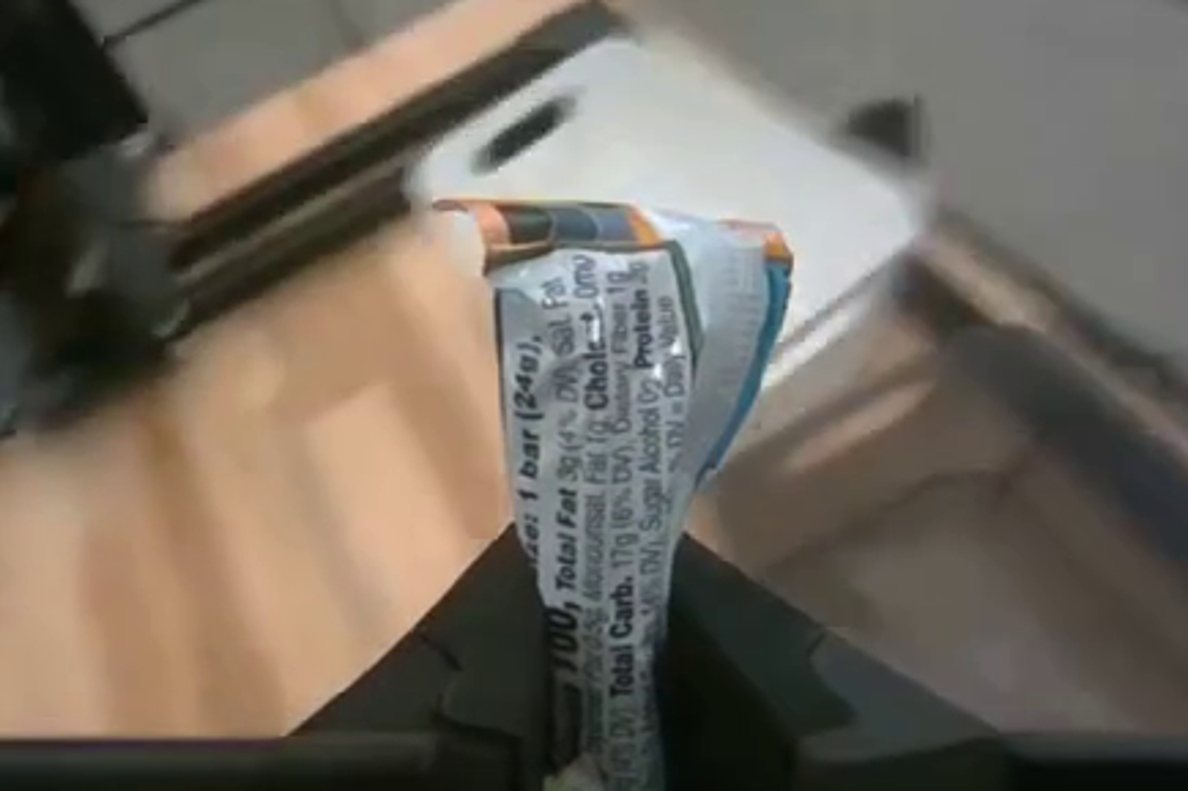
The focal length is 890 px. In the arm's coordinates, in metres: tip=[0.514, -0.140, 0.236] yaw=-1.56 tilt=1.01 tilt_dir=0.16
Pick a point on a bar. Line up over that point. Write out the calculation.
Bar: pixel (625, 398)
Where the gripper would land: (589, 553)
Error right in the picture ≈ 0.008 m
Error up in the picture ≈ 0.000 m
Picture right, in the arm's axes = (cos(yaw), sin(yaw)) = (cos(-1.56), sin(-1.56)) = (0.011, -1.000)
Picture up, in the arm's axes = (-sin(yaw), cos(yaw)) = (1.000, 0.011)
Move = error right × picture right + error up × picture up = 0.008 × (0.011, -1.000) + 0.000 × (1.000, 0.011) = (0.000, -0.008) m
New position = tip + move = (0.514, -0.140) + (0.000, -0.008) = (0.514, -0.148) m
Distance to move = √(0.000² + (-0.008)²) = 0.008 m
Lined up before moving (within 0.02 m)? 0.008 < 0.02, so yes
